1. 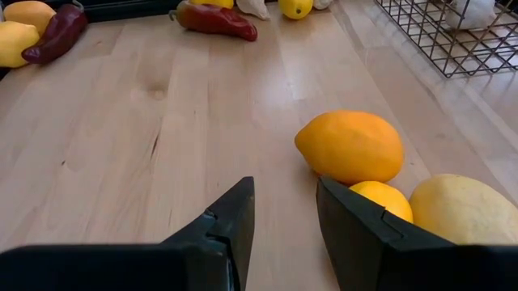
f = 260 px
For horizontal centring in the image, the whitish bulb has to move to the left.
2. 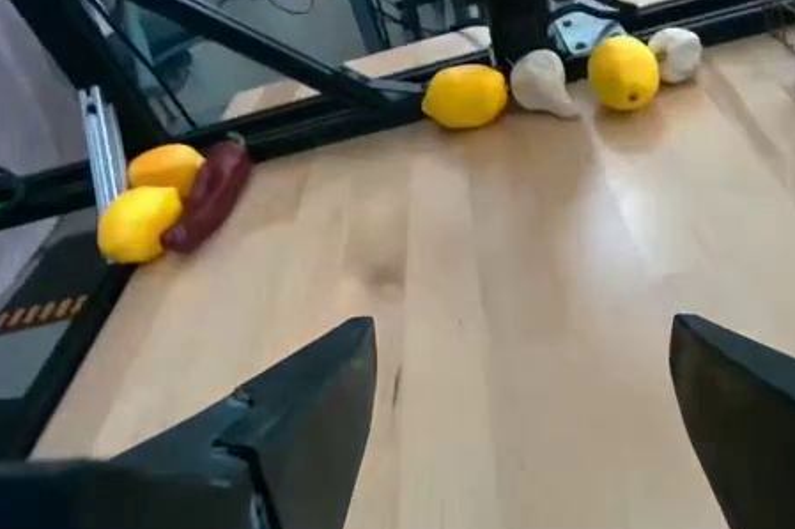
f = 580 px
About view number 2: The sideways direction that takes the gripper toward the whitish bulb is right.
